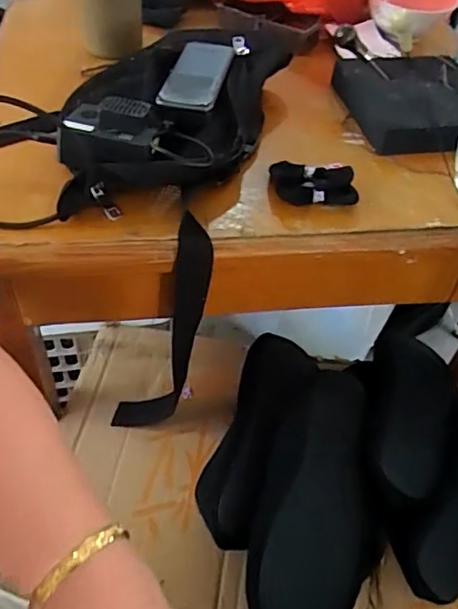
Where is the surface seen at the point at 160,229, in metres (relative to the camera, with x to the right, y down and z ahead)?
(-0.056, -0.063, 0.454)

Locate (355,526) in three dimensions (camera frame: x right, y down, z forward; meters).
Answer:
(0.116, 0.202, 0.531)

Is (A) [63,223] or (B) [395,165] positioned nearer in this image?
(A) [63,223]

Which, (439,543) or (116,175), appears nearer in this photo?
(116,175)

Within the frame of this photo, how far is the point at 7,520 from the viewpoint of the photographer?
331 mm

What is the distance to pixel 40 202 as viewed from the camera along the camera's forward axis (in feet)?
1.50

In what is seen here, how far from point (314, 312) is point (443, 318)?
28.4 cm

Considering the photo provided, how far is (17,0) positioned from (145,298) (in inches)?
18.79

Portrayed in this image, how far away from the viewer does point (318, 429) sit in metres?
0.58

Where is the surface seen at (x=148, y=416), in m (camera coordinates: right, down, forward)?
(-0.090, 0.124, 0.644)

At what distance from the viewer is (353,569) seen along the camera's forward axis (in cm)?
52.2

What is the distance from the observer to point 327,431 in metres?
0.58

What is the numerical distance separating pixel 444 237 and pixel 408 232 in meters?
0.03

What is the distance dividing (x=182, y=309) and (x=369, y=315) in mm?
559

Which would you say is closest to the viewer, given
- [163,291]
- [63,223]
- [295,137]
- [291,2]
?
[63,223]

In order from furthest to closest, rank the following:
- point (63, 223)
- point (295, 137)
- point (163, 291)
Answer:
point (295, 137)
point (163, 291)
point (63, 223)

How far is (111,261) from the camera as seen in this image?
445mm

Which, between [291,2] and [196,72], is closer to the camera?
[196,72]

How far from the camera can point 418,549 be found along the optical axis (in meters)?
0.53

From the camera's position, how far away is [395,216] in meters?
0.48

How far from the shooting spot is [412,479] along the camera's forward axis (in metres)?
0.54

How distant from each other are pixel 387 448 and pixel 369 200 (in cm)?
24.5

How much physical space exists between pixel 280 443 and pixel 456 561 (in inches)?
7.61
